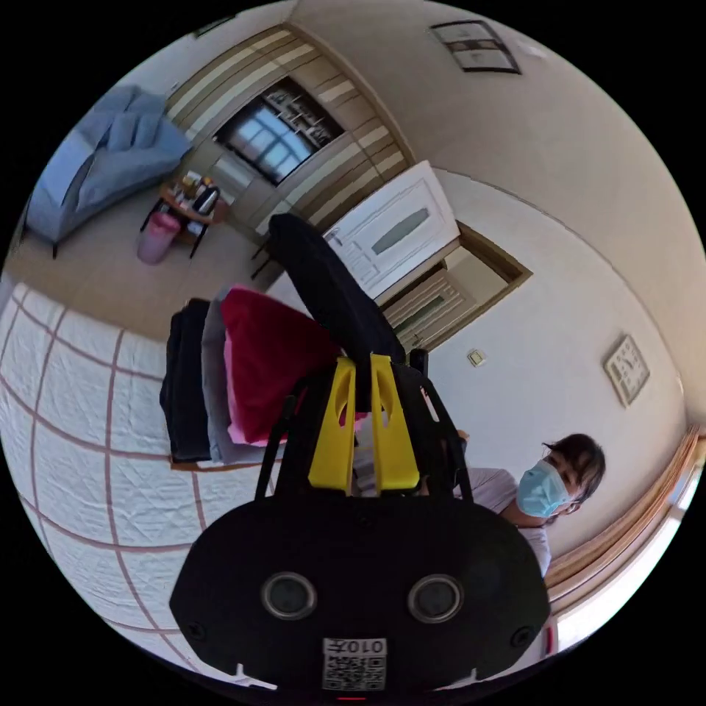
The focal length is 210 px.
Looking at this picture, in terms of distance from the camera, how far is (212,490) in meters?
0.343

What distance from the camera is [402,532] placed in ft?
0.137

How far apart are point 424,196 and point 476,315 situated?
117.5cm

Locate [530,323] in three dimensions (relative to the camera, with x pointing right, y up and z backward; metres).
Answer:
(1.351, 0.277, -1.225)

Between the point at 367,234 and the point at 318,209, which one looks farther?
the point at 318,209

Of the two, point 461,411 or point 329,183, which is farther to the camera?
point 329,183

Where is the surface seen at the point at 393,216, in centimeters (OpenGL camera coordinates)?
(33.9, 128.2, -156.1)

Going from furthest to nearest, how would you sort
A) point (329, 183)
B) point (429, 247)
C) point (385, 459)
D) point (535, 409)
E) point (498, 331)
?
point (329, 183) > point (429, 247) > point (498, 331) > point (535, 409) > point (385, 459)

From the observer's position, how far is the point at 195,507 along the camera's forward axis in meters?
0.286

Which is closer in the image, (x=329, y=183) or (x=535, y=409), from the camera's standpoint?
(x=535, y=409)

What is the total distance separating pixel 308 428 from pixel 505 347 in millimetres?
1720

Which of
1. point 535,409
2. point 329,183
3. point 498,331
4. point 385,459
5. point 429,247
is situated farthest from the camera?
point 329,183

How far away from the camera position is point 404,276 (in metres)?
2.201

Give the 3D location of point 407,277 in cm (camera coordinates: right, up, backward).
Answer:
(61.1, 95.7, -223.4)

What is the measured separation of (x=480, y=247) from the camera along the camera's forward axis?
165.2cm

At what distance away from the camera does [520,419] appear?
1157 mm

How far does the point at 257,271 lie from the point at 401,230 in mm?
1788

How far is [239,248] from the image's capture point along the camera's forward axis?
2386 mm

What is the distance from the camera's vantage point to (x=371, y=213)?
1491mm

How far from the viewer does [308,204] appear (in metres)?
2.698

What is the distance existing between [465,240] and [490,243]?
1.356 feet

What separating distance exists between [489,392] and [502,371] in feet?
0.613

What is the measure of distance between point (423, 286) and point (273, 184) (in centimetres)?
304.2
